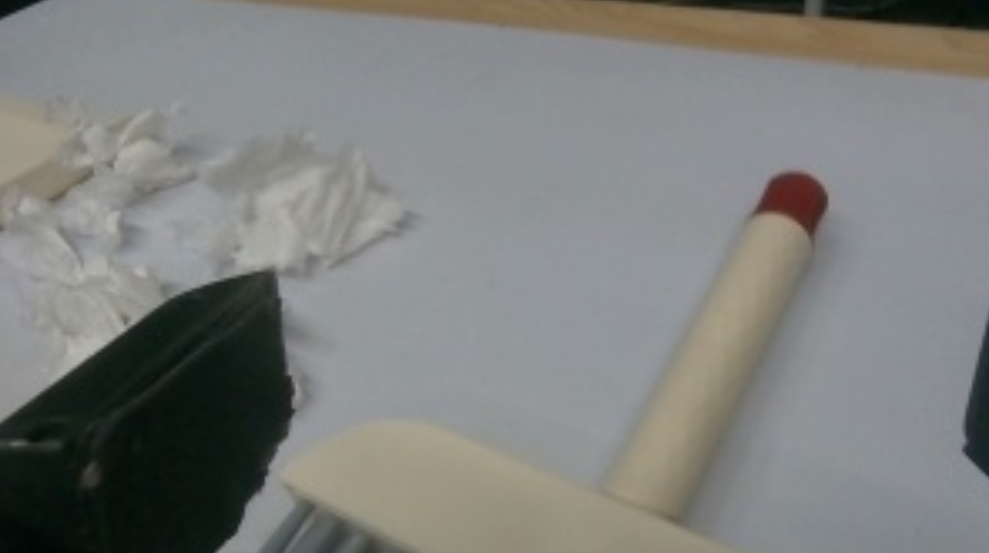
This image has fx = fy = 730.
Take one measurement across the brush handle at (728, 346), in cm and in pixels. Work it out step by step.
Actual span: about 2.1 cm
Edge pixels: (692, 327), (757, 362)
Apparent span = sqrt((757 - 692)^2 + (362 - 327)^2) = 74 px
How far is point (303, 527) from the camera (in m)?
0.18
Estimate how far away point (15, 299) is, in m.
0.28
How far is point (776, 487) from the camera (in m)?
0.19
